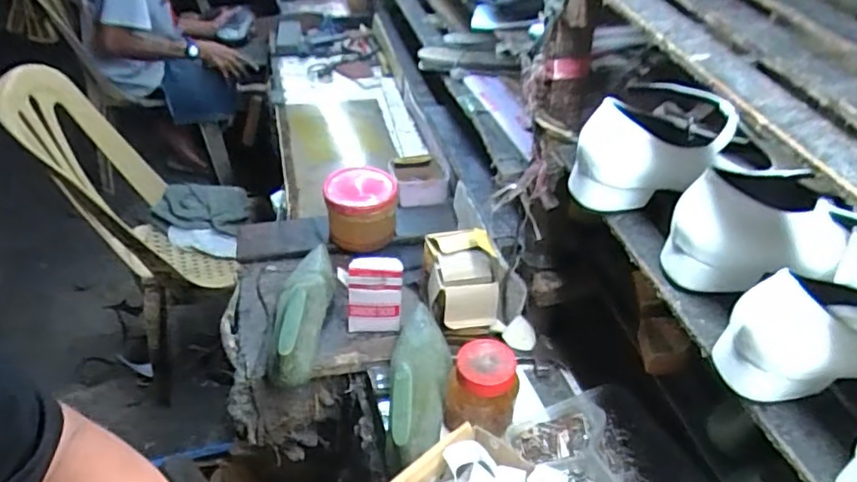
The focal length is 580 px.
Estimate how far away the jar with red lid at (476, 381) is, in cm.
68.6
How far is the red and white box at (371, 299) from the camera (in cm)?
82.4
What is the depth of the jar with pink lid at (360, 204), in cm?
96.8
